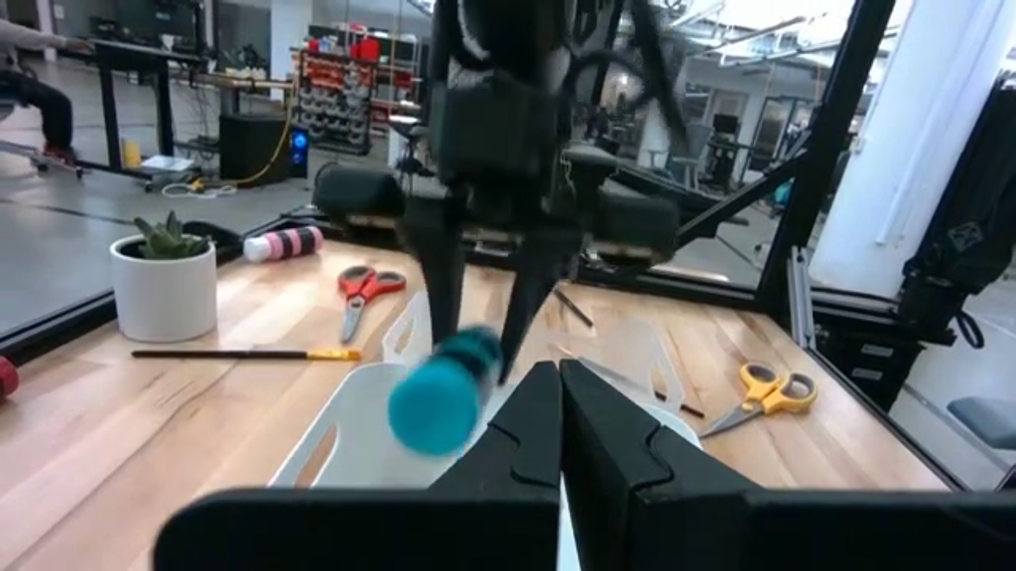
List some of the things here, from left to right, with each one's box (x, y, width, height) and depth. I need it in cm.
red round object: [0, 357, 19, 41]; 33.1 cm
potted succulent plant: [110, 213, 107, 130]; 41.0 cm
white plastic tray: [270, 293, 430, 278]; 29.2 cm
red scissors: [338, 265, 68, 78]; 60.4 cm
yellow scissors: [698, 363, 120, 76]; 49.9 cm

